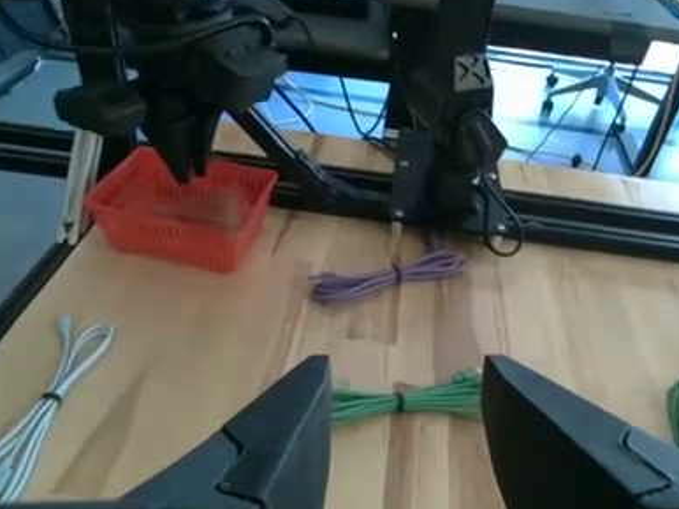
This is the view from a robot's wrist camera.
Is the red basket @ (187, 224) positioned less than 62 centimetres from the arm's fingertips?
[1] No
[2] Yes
[2]
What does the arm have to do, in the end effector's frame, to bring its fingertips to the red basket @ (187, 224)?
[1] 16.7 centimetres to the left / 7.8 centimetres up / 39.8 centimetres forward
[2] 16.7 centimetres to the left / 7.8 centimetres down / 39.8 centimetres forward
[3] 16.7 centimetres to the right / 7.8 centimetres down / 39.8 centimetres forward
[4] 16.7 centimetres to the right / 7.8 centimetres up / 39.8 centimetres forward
[2]
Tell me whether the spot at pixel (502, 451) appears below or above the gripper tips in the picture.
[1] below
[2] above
[1]
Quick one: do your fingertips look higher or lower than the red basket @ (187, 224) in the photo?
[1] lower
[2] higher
[1]
